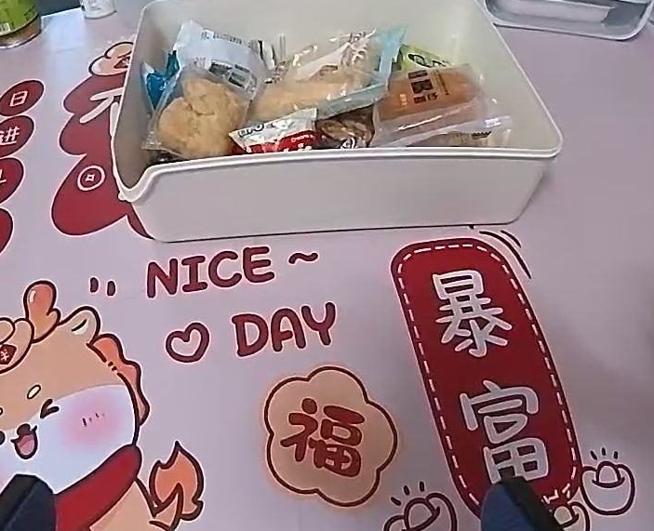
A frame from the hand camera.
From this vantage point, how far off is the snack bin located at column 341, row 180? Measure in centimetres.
It's about 37.8cm away.
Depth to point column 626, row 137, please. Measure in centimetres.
The camera is 52.8cm from point column 626, row 137.
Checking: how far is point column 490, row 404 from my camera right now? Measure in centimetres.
Its depth is about 35.4cm.
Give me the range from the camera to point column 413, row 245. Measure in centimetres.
Point column 413, row 245 sits about 42.7cm away.
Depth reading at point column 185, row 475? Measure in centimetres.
Somewhere near 31.8cm.
